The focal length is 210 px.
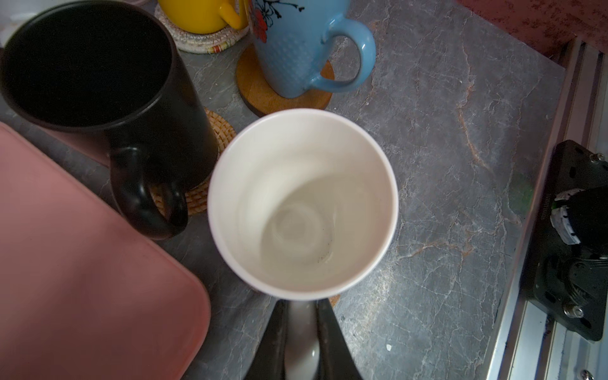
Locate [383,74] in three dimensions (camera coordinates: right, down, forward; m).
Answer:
(0.103, -0.134, 0.270)

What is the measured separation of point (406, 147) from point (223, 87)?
214 millimetres

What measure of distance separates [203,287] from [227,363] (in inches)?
2.19

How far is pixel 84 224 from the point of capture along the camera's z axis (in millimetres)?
177

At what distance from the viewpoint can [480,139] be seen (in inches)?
10.15

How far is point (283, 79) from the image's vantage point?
7.82 inches

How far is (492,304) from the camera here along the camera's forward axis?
0.657ft

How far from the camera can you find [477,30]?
1.048 ft

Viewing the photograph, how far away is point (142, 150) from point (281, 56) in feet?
0.40

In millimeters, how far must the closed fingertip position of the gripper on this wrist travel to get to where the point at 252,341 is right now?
104

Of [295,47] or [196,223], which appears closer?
[295,47]

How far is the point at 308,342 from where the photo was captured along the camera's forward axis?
69 mm

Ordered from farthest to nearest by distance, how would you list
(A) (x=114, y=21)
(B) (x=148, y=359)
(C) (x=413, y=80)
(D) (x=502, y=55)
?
(D) (x=502, y=55) → (C) (x=413, y=80) → (B) (x=148, y=359) → (A) (x=114, y=21)

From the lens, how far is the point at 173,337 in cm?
16.2

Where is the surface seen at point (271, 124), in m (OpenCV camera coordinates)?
(-0.013, -0.025, 0.090)

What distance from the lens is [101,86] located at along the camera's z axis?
153mm

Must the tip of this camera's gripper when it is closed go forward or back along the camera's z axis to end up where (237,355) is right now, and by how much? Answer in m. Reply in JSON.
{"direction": "forward", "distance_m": 0.070}

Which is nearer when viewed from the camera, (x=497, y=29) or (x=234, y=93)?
(x=234, y=93)

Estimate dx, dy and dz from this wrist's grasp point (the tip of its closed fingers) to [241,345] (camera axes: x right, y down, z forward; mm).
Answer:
(-46, 64, 73)

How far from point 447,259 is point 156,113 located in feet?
0.85

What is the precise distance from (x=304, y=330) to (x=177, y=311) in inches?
5.63

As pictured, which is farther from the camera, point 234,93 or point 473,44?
point 473,44

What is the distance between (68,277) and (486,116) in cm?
45.2

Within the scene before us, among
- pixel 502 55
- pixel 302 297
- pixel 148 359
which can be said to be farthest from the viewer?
pixel 502 55

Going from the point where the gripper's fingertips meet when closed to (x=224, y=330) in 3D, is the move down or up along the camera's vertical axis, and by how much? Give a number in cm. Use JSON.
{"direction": "down", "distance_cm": 5.4}

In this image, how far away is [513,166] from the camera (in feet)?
0.82

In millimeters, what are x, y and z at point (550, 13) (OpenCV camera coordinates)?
(398, -262, 342)
